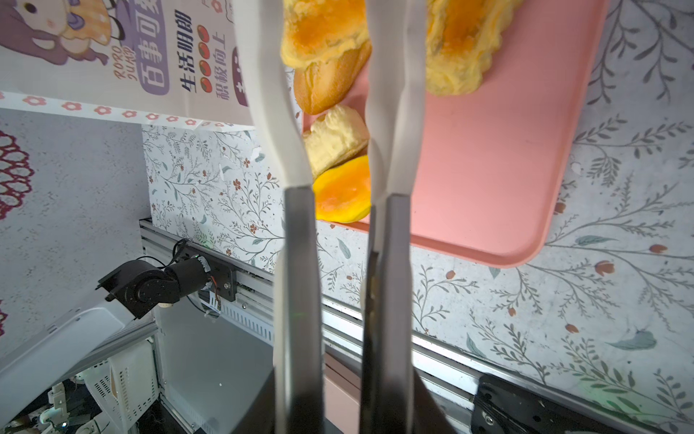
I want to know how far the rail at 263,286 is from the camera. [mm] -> 425mm
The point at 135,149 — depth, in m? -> 0.632m
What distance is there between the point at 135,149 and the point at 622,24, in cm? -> 87.6cm
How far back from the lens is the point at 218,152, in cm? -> 43.6cm
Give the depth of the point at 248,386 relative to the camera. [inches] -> 19.5in
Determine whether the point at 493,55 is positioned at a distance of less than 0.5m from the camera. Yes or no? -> yes
